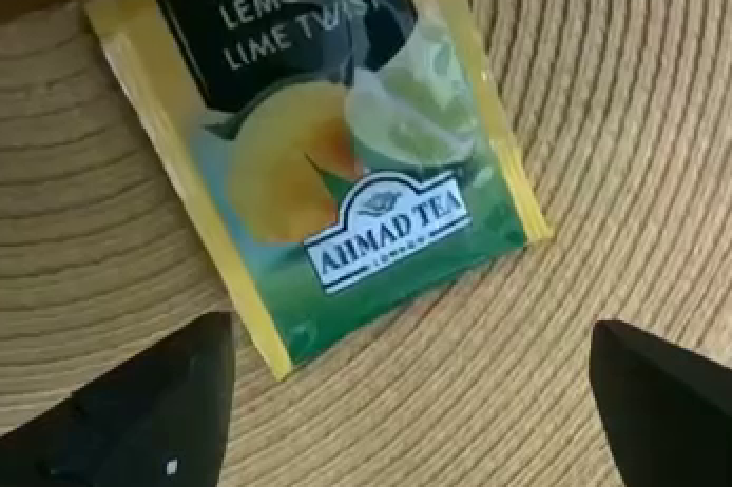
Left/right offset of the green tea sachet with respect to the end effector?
left 0.7 inches
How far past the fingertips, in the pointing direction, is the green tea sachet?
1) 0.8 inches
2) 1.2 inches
2)
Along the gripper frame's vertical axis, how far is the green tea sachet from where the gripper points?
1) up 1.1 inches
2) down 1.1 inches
1)
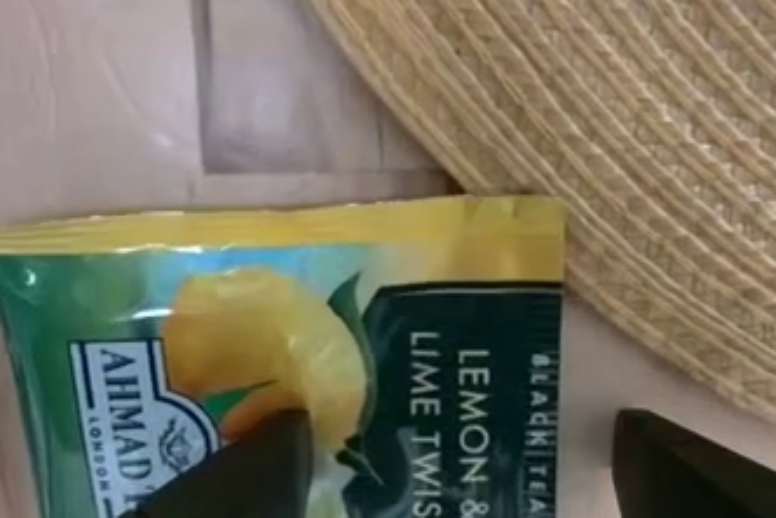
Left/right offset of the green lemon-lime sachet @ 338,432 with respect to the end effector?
left 0.8 inches
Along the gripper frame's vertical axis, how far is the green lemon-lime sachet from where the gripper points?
up 0.2 inches
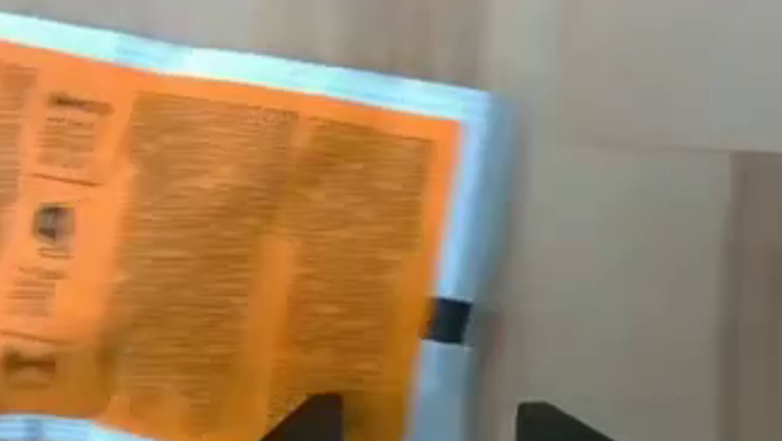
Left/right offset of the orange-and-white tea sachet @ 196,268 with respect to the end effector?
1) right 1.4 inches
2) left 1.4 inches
2)
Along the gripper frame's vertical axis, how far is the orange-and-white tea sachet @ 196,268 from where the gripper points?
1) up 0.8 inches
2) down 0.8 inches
1)
